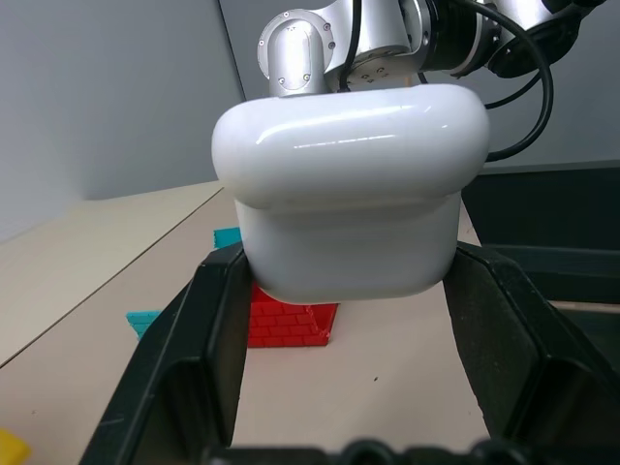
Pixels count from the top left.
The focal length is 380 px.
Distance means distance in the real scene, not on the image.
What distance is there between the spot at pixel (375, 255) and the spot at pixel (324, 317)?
about 7 in
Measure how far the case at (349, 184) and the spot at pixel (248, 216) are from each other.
about 1 in
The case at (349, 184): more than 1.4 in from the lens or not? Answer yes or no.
yes
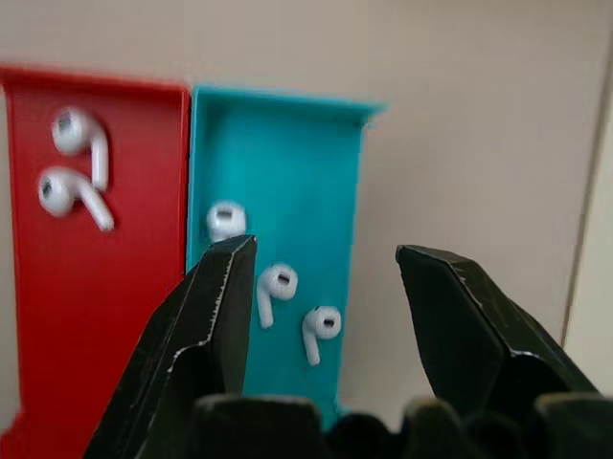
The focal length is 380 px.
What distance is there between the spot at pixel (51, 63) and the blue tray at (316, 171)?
about 5 in
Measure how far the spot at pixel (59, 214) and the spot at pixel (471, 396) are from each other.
about 6 in
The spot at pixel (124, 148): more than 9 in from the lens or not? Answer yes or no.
no
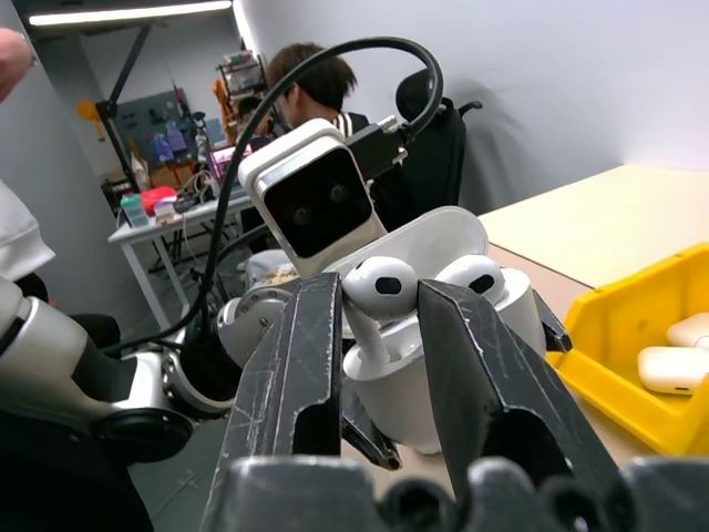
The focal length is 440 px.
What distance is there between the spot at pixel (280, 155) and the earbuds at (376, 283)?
about 4 in
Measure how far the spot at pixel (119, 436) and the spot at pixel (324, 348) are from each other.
about 11 in
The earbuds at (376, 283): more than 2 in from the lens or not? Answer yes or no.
yes
